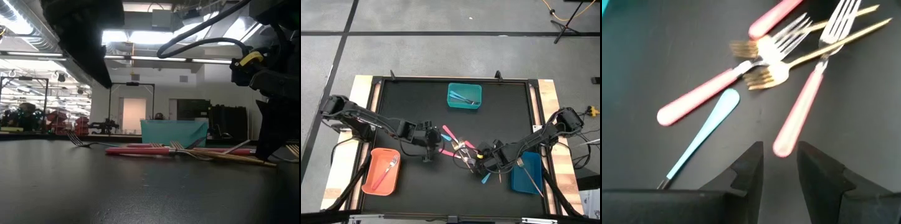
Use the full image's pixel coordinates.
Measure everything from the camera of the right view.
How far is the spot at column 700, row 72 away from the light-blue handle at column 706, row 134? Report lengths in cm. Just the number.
7.2
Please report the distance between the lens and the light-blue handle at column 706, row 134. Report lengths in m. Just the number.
0.211
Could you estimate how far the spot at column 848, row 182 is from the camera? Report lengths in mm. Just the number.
61
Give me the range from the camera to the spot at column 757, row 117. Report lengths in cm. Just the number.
21.2
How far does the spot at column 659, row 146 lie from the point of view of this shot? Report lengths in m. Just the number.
0.215
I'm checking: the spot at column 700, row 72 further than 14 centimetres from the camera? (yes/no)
Yes.
